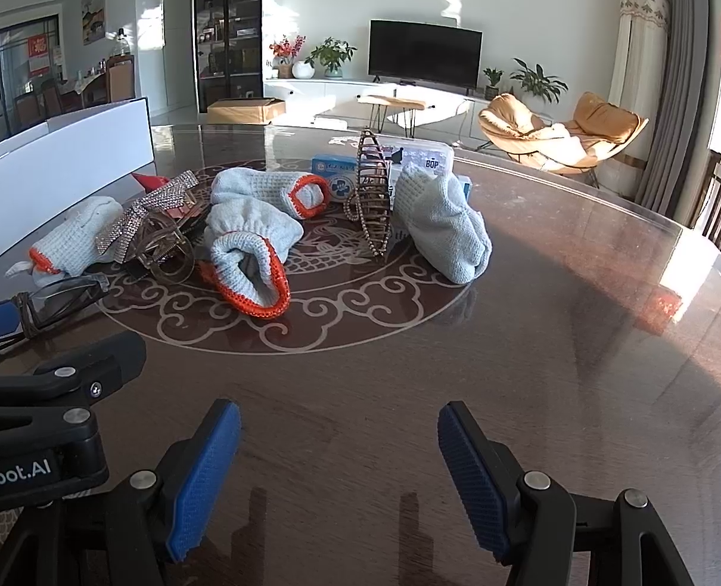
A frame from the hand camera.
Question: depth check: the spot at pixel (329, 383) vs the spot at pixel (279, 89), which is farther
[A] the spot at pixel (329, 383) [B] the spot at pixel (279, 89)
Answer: B

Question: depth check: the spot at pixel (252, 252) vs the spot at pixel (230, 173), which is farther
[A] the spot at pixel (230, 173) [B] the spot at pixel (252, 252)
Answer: A

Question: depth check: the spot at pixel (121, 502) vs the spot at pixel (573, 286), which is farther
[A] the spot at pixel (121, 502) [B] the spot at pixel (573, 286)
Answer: B

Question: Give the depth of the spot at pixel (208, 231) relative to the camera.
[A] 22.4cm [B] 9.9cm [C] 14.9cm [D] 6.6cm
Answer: A

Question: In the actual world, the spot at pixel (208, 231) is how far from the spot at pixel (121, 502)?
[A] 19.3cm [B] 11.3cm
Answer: A

